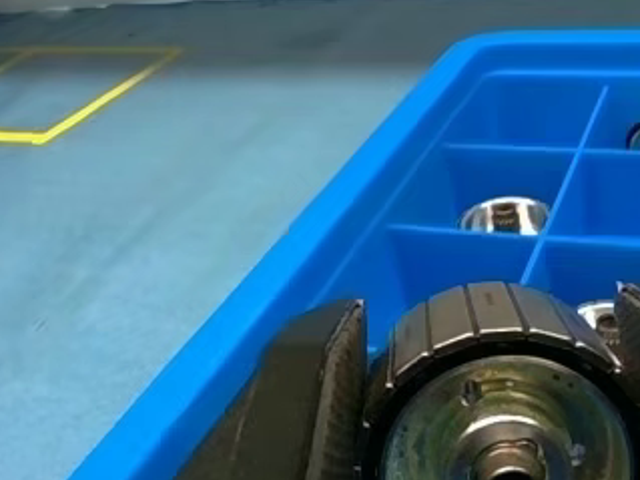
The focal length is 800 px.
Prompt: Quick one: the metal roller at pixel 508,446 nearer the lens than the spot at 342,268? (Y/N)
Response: Y

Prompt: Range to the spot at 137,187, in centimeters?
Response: 39 centimeters

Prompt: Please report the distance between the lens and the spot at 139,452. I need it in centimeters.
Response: 16 centimeters

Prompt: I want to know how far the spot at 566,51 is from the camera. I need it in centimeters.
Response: 29 centimeters

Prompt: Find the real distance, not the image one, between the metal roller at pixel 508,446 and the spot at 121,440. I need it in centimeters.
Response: 10 centimeters

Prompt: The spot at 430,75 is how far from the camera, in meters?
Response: 0.29 meters

